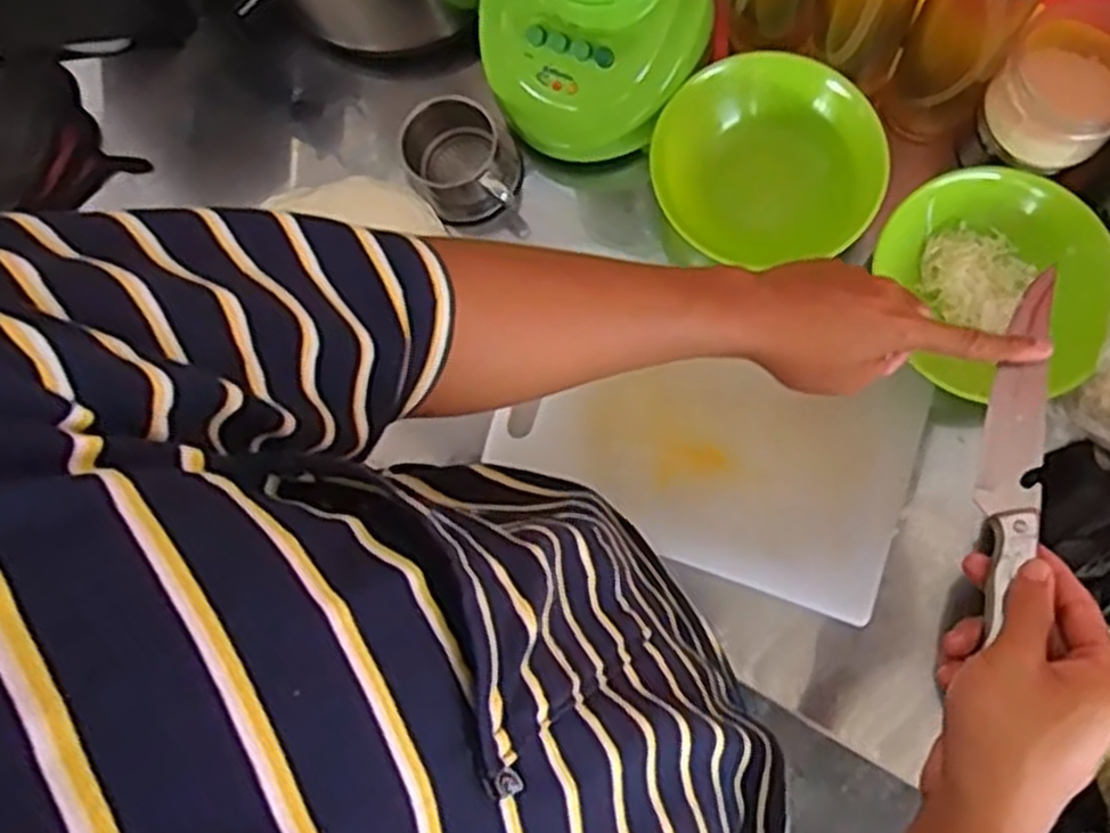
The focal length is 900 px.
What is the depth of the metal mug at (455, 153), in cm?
71.5
